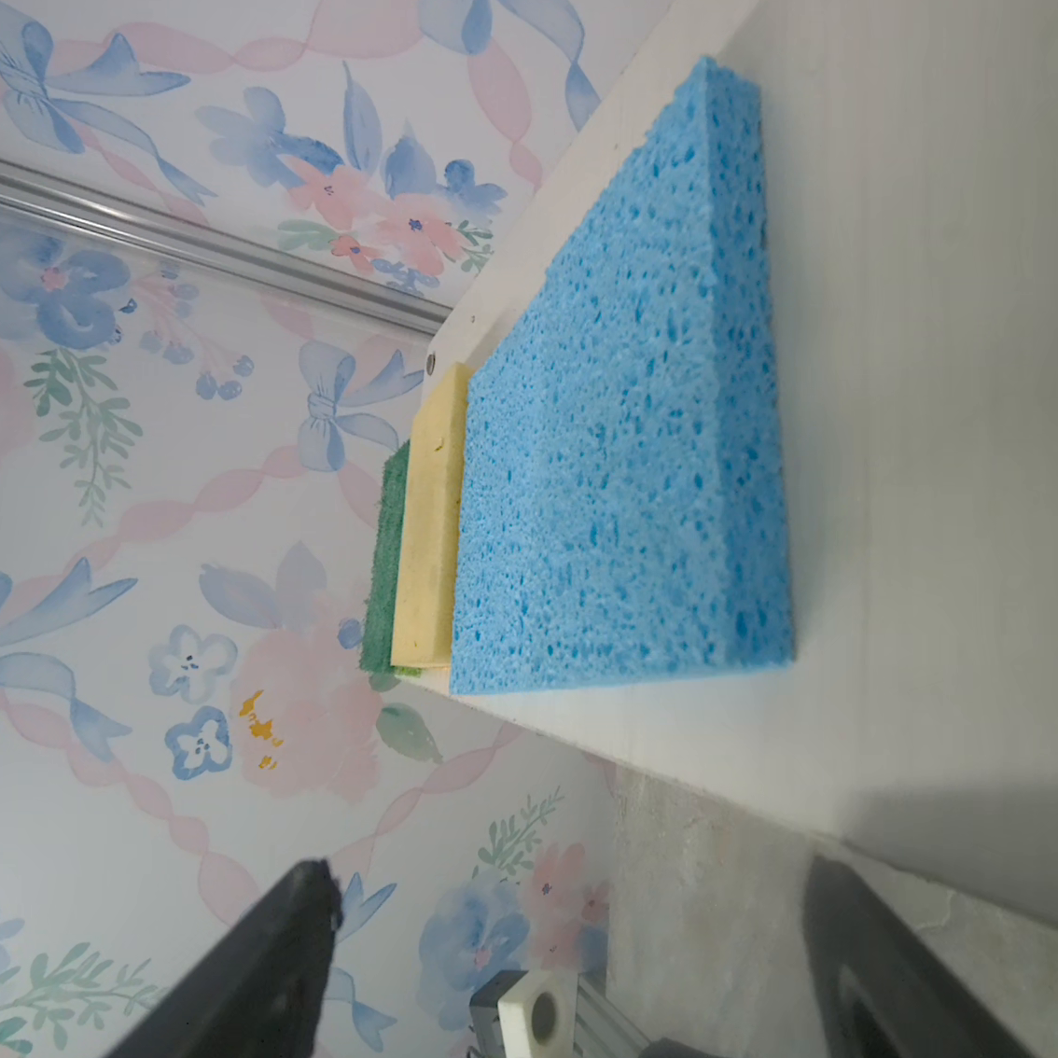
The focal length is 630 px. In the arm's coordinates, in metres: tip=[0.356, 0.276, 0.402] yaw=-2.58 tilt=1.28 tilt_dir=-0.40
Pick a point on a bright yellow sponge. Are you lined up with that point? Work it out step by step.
Bright yellow sponge: at (438, 435)
Going straight down, the gripper lands at: (753, 887)
Offset right in the image ≈ -0.129 m
Offset up in the image ≈ 0.157 m
Image right, in the arm's axes = (cos(yaw), sin(yaw)) = (cos(-2.58), sin(-2.58)) = (-0.846, -0.533)
Image up, in the arm's axes = (-sin(yaw), cos(yaw)) = (0.533, -0.846)
Move = offset right · image right + offset up · image up = -0.129 · (-0.846, -0.533) + 0.157 · (0.533, -0.846) = (0.193, -0.064) m
Target = tip + move = (0.356, 0.276) + (0.193, -0.064) = (0.549, 0.212) m
Distance to move = √(0.193² + (-0.064)²) = 0.203 m
Lined up (within 0.02 m)? 0.203 ≥ 0.02, so no
